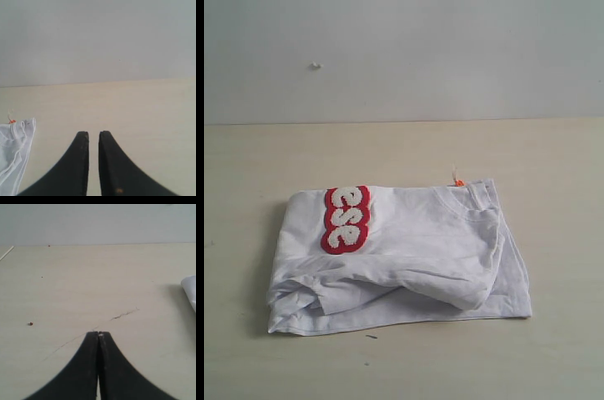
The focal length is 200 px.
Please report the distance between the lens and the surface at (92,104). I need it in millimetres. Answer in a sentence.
Measured from the camera, the surface at (92,104) is 582 mm away.

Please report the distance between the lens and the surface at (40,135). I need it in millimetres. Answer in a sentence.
Measured from the camera, the surface at (40,135) is 476 mm away.

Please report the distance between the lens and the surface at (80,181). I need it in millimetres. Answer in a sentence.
Measured from the camera, the surface at (80,181) is 70 mm away.

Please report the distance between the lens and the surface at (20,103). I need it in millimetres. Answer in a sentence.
Measured from the camera, the surface at (20,103) is 598 mm away.

